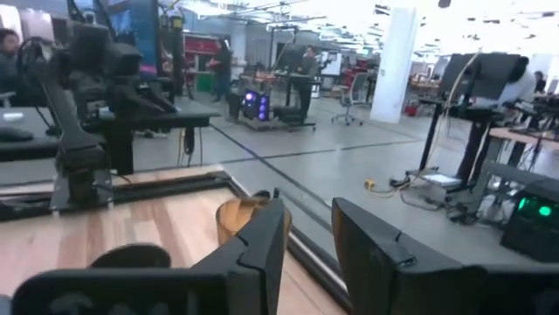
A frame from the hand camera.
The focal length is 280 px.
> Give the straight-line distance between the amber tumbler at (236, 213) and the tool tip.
It measures 26.7 centimeters.
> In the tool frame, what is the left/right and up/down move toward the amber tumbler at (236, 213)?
Go 6.7 centimeters left and 13.7 centimeters down.
